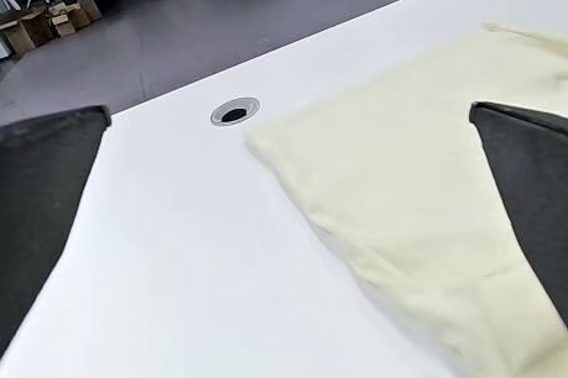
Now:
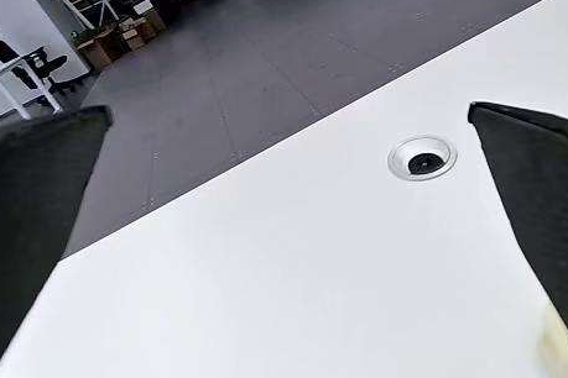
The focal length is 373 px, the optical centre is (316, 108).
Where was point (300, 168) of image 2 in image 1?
[166, 126]
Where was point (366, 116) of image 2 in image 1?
[234, 90]
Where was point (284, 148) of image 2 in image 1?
[159, 112]
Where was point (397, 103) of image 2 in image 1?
[261, 81]
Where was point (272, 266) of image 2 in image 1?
[116, 190]
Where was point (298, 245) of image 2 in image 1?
[142, 176]
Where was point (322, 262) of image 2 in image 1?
[154, 186]
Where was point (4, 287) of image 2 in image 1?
on the gripper
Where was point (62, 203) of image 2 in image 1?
on the gripper
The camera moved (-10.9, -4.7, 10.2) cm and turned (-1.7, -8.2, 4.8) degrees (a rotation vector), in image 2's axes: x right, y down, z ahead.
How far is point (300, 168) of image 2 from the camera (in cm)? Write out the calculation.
Same point in image 1: (166, 126)
Lens distortion: small
With the camera's turn undone = (166, 126) rotated by (1.7, 8.2, -4.8) degrees = (227, 124)
Parallax in x = 227 - 300 = -73 px
Pixels from centre = 227 - 316 = -89 px
Depth = (focal length × move right - pixels from centre × move ahead) / parallax = (373 × (-10.9) - (-89) × 10.2) / (-73) = (-4065.7 - (-907.8)) / (-73) = -3157.9 / (-73) = 43.3 cm
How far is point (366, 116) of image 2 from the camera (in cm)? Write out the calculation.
Same point in image 1: (234, 90)
Lens distortion: small
With the camera's turn undone = (234, 90) rotated by (1.7, 8.2, -4.8) degrees = (287, 84)
Parallax in x = 287 - 366 = -79 px
Pixels from centre = 287 - 316 = -29 px
Depth = (focal length × move right - pixels from centre × move ahead) / parallax = (373 × (-10.9) - (-29) × 10.2) / (-79) = (-4065.7 - (-295.8)) / (-79) = -3769.9 / (-79) = 47.7 cm
